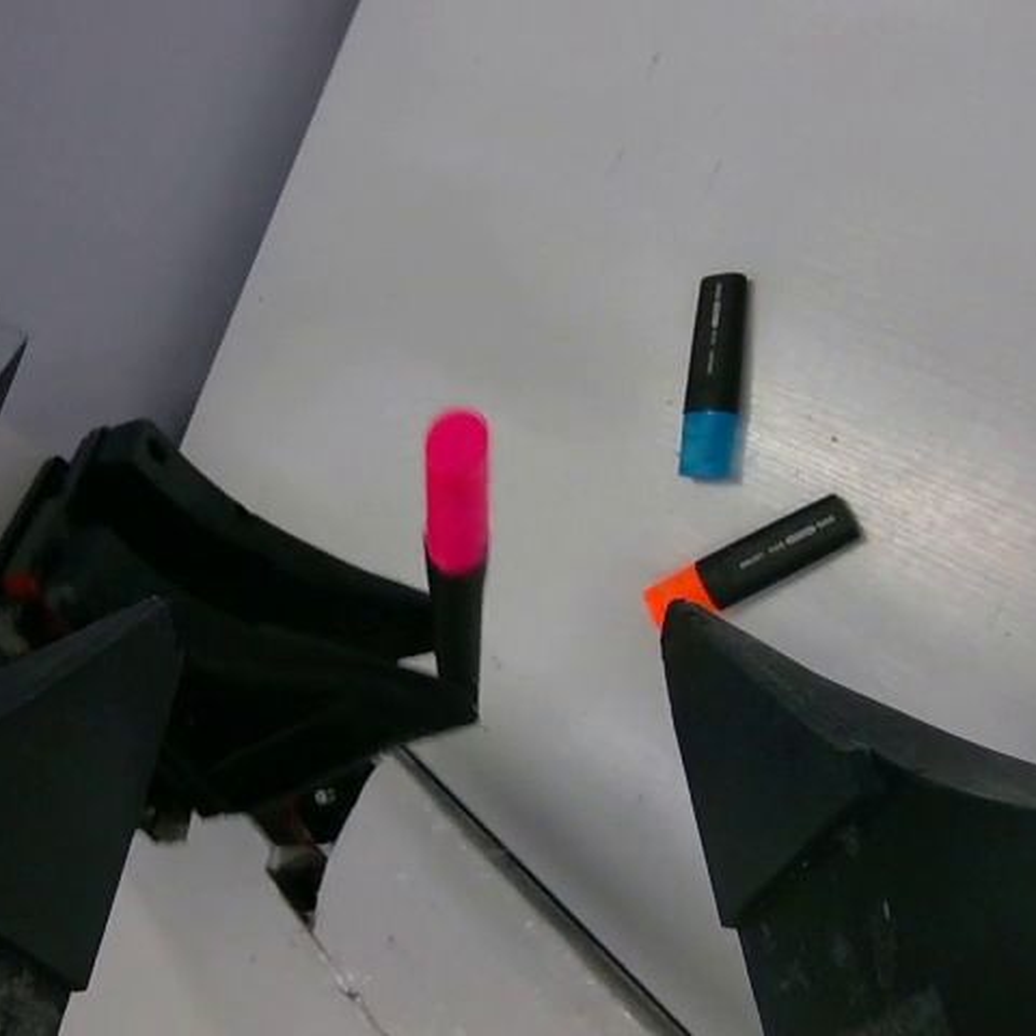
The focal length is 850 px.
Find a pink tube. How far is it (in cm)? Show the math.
Position in the image: (458, 437)
Edges: (457, 411), (457, 575)
Span in the image = 575 - 411 = 164 px
Real span ~ 4.0 cm
Depth = focal length * real span / span in the image = 850 * 4.0 / 164 = 20.7 cm
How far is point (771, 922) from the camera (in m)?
0.10
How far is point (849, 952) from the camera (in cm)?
8.0
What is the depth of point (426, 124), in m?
0.60
